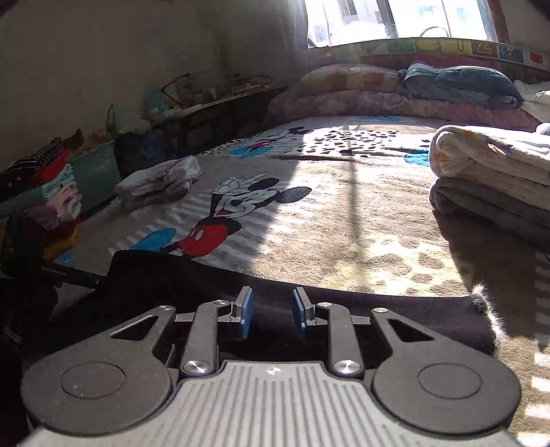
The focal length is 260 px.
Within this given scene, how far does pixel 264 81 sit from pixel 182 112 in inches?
31.02

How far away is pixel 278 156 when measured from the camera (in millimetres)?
686

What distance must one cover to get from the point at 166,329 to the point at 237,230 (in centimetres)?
29.9

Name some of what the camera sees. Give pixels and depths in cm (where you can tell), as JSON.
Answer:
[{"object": "cluttered table", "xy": [219, 103], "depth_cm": 144.7}, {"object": "crumpled pale garment", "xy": [162, 184], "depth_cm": 59.7}, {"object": "window", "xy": [413, 17]}]

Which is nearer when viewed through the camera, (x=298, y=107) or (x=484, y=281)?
(x=484, y=281)

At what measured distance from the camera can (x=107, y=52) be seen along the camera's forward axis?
1.256 meters

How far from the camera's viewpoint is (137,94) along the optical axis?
1533mm

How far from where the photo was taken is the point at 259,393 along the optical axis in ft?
0.151

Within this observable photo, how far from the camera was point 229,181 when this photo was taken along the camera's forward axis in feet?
1.940

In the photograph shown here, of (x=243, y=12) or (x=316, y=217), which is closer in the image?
(x=316, y=217)

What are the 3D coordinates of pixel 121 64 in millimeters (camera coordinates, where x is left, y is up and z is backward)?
(1129, 1256, -1370)

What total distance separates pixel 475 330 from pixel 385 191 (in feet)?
0.921

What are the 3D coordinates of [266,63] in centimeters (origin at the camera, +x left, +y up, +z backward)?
(3.8, 135.0, -174.0)

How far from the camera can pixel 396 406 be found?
1.52 inches

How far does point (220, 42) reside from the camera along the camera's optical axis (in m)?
1.849

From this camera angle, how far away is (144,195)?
602mm

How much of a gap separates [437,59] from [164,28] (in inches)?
80.31

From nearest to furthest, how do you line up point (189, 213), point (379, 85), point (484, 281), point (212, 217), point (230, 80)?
point (484, 281), point (212, 217), point (189, 213), point (379, 85), point (230, 80)
